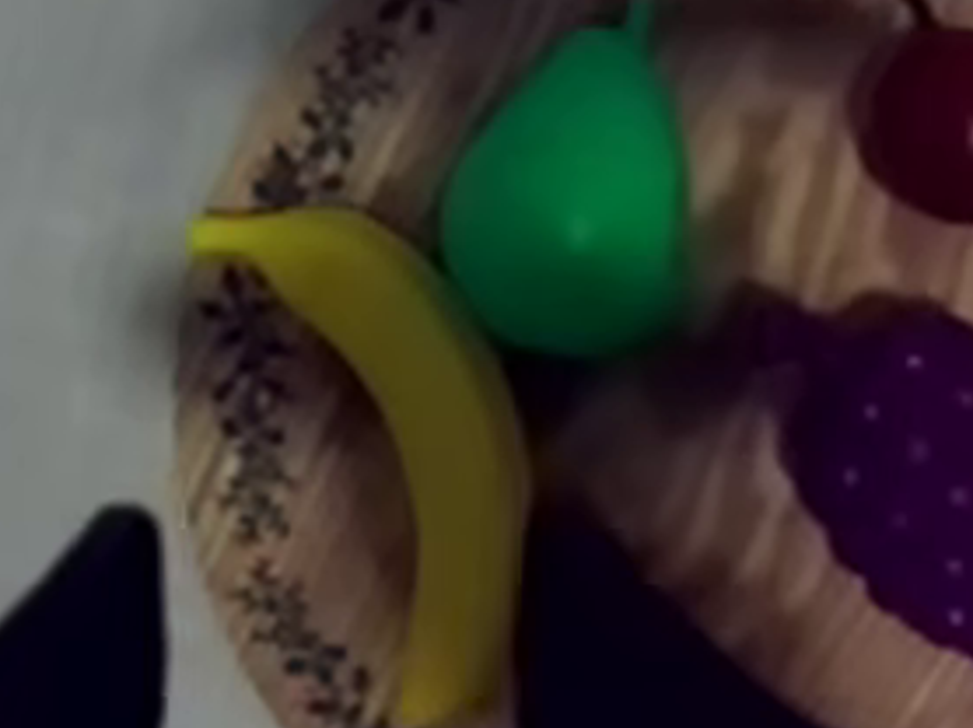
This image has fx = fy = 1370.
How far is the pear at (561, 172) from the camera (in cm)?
33.9
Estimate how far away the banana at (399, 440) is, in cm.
36.2
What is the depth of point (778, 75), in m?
0.355
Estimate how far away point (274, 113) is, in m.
0.379
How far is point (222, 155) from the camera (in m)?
0.393
